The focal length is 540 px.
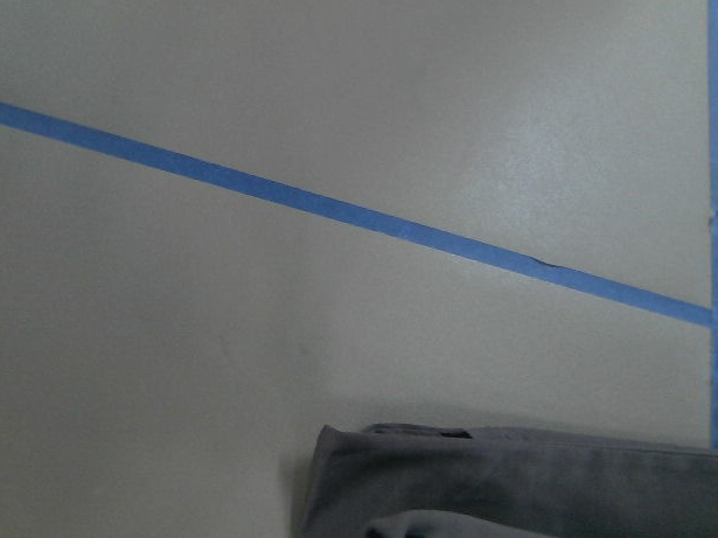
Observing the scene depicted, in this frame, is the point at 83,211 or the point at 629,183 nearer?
the point at 83,211

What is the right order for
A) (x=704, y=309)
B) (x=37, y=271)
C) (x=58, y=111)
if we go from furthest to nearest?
1. (x=704, y=309)
2. (x=58, y=111)
3. (x=37, y=271)

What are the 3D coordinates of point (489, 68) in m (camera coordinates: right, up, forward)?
(0.070, 0.107, 0.290)

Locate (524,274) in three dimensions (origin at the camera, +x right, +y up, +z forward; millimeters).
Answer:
(79, -3, 258)

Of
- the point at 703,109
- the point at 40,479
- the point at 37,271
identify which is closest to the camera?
the point at 40,479

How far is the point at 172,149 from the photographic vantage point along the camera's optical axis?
0.244 metres

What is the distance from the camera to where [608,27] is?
1.038 ft

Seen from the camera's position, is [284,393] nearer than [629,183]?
Yes

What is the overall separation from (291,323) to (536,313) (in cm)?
11.4

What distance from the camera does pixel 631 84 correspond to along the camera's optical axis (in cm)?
30.7

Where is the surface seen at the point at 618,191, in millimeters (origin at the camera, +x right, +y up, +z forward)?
(135, 40, 283)

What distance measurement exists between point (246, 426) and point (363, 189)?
0.387 feet

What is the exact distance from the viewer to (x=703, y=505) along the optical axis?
0.786 ft

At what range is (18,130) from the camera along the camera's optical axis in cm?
23.3

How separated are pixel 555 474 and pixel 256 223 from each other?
0.553 ft

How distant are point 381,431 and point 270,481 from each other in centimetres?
4.8

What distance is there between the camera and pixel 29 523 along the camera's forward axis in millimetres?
193

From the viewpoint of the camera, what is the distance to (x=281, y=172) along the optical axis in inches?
9.90

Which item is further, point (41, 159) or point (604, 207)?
point (604, 207)

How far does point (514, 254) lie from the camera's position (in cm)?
26.0

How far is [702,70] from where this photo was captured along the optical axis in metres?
0.321

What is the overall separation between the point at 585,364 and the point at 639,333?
35mm
